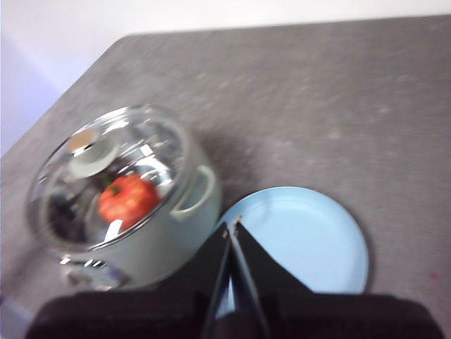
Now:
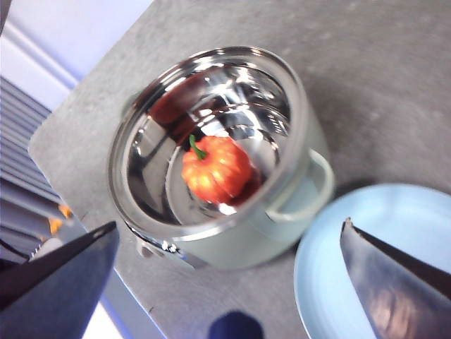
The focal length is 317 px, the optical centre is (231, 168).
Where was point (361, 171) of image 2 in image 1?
[245, 189]
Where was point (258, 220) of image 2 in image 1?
[164, 221]
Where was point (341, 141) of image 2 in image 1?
[229, 172]
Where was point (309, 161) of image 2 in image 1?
[197, 174]
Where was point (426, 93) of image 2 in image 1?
[279, 131]
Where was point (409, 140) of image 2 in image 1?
[273, 162]
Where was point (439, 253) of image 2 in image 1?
[303, 231]
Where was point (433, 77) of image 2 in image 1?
[282, 120]
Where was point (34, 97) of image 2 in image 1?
out of view
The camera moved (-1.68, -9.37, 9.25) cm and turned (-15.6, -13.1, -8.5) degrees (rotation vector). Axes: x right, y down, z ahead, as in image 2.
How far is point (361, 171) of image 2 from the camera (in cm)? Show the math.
Same point in image 1: (245, 189)
Lens distortion: small
With the camera's turn undone = (245, 189) rotated by (15.6, 13.1, 8.5) degrees = (324, 108)
Disparity in y = 108 - 171 = -63 px
Pixels from centre = 108 - 168 = -60 px
Depth = (focal length * move down - pixels from centre * move ahead) / disparity = (317 * (-9.37) - (-60) * 9.25) / (-63) = (-2970.29 - (-555)) / (-63) = -2415.29 / (-63) = 38.3 cm
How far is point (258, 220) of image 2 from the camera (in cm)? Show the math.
Same point in image 1: (164, 221)
Lens distortion: small
With the camera's turn undone = (164, 221) rotated by (15.6, 13.1, 8.5) degrees = (237, 129)
Disparity in y = 129 - 220 = -91 px
Pixels from centre = 129 - 168 = -39 px
Depth = (focal length * move down - pixels from centre * move ahead) / disparity = (317 * (-9.37) - (-39) * 9.25) / (-91) = (-2970.29 - (-360.75)) / (-91) = -2609.54 / (-91) = 28.7 cm
